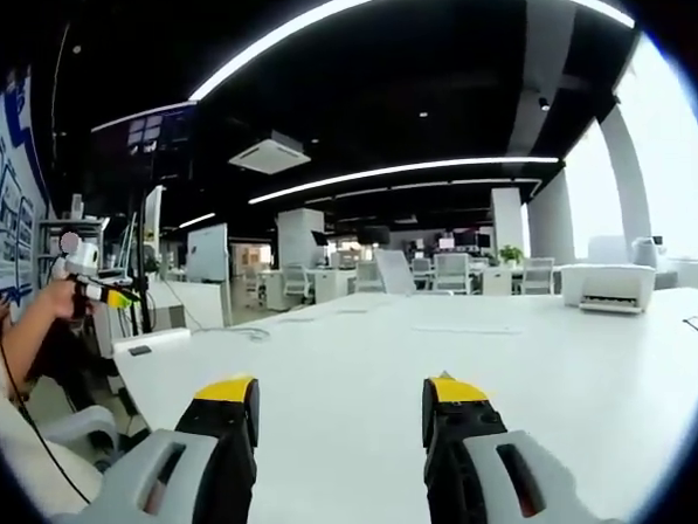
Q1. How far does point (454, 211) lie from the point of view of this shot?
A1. Roughly 509.1 cm from the viewpoint.

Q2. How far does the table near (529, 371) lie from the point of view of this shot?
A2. Roughly 28.5 cm from the viewpoint.

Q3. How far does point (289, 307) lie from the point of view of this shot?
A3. Roughly 428.6 cm from the viewpoint.

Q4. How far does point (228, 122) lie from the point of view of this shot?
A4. Roughly 247.4 cm from the viewpoint.

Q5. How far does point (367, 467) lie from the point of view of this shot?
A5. Roughly 15.7 cm from the viewpoint.

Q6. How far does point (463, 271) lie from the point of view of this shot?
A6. Roughly 290.5 cm from the viewpoint.

